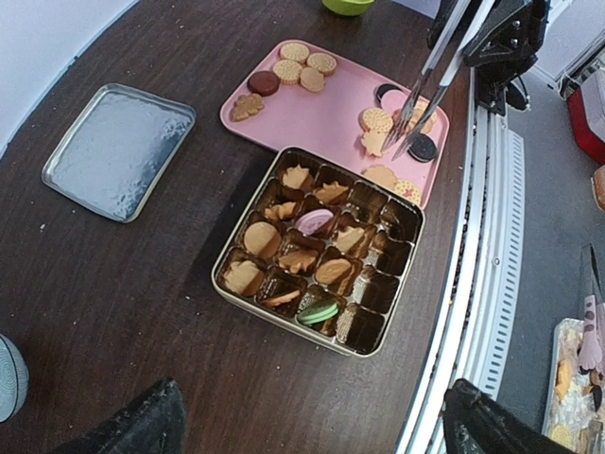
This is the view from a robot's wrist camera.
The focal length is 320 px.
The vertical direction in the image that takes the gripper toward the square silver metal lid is up.
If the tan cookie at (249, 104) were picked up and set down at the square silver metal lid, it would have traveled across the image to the left.
